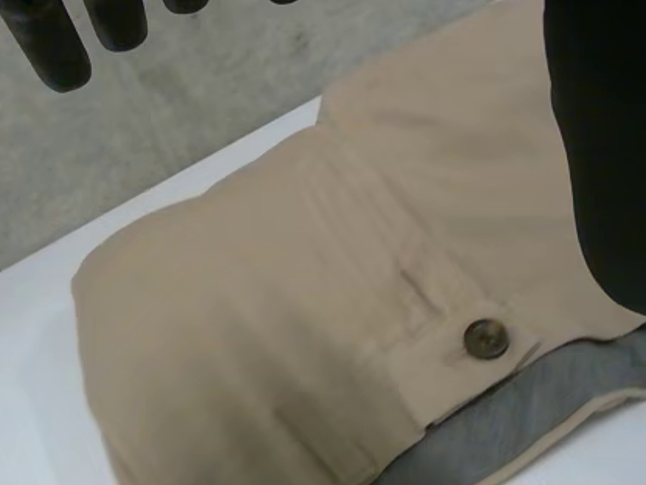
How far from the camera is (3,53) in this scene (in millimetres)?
606

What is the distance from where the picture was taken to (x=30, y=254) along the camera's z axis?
66.6 centimetres

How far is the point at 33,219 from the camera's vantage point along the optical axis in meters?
0.66

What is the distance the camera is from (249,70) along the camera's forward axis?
29.01 inches

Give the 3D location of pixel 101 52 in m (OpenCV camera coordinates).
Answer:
(-0.241, -0.207, 0.648)

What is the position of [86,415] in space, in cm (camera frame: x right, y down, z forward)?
(-13.6, 9.9, 34.7)

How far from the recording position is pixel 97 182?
2.243 feet

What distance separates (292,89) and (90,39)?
0.819 ft

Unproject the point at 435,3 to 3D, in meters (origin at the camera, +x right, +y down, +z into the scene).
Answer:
(0.156, -0.332, 0.841)

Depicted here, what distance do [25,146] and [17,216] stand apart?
77mm

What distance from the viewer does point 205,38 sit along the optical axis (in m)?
0.70

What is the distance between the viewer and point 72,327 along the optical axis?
46.0cm

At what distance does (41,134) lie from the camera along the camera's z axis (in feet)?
2.11

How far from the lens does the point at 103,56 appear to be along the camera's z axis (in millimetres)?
651
